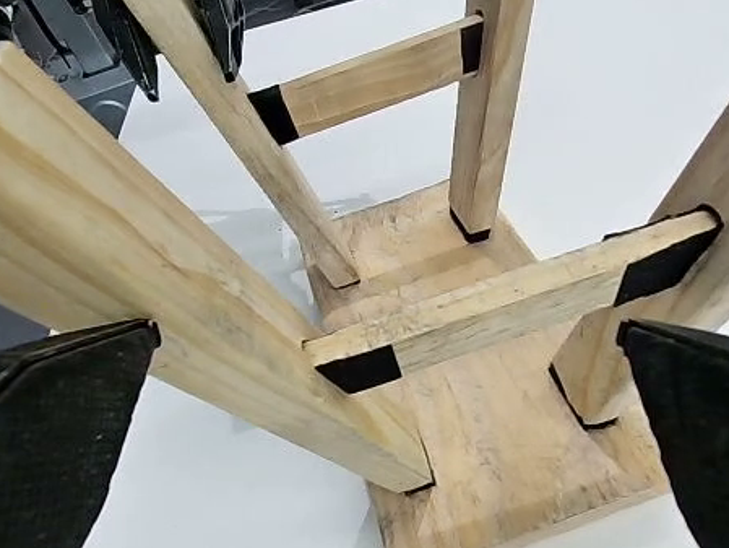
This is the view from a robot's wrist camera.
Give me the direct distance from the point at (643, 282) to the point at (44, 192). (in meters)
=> about 0.137 m
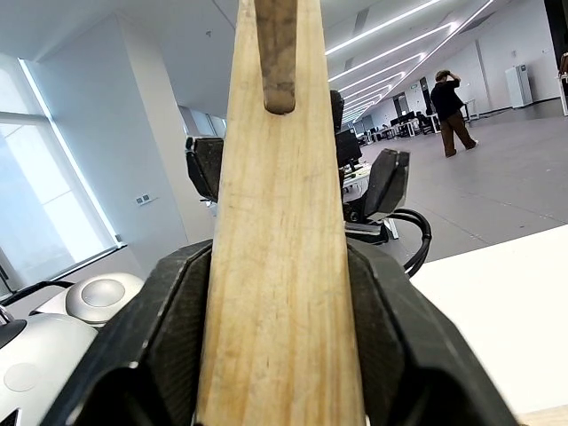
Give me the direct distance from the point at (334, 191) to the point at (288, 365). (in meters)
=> about 0.054 m
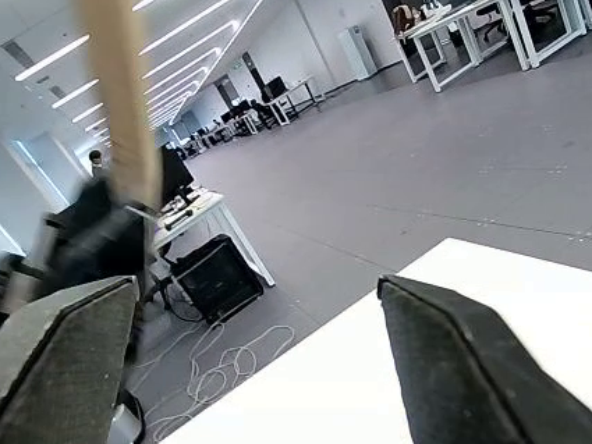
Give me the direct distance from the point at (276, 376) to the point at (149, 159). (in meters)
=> about 0.596 m
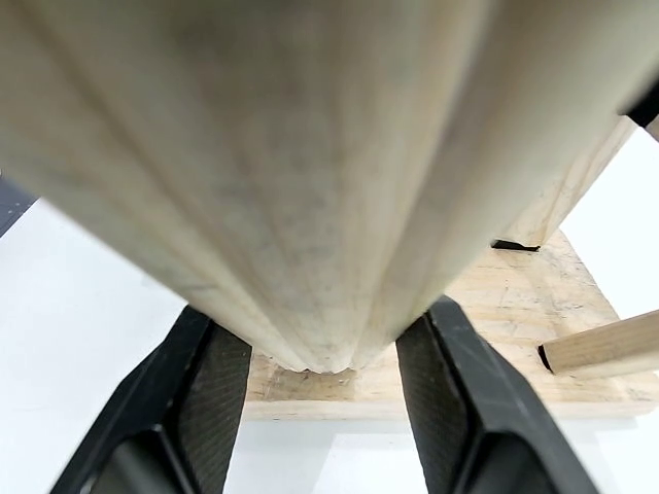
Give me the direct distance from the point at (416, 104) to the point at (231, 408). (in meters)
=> about 0.072 m
